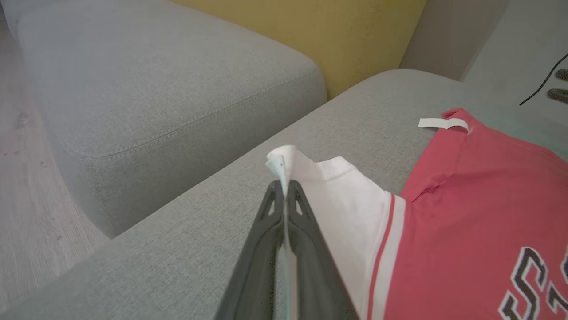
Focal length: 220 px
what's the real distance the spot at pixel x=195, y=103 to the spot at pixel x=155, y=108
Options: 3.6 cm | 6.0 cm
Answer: 6.0 cm
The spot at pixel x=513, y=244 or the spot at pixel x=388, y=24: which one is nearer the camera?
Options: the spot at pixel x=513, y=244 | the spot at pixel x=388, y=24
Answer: the spot at pixel x=513, y=244
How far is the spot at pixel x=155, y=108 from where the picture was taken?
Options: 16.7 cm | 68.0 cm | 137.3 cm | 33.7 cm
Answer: 33.7 cm
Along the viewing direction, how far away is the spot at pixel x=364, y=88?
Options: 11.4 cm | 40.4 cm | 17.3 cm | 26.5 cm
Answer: 40.4 cm
